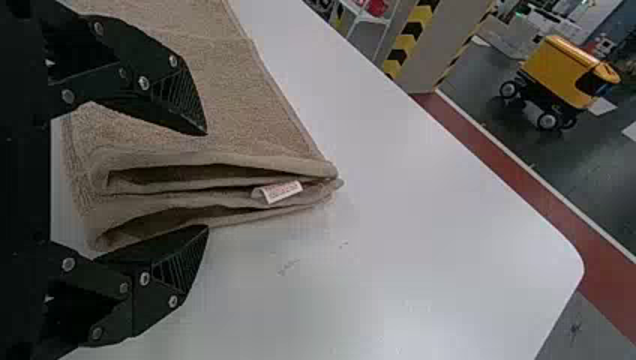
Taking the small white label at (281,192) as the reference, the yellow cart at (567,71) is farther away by 291.3 centimetres.
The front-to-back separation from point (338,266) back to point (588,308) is 143.6 centimetres.
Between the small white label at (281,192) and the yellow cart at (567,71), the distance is 392.4 centimetres.
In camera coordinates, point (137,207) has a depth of 18.0 centimetres.
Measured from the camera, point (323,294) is 20.5 centimetres away.
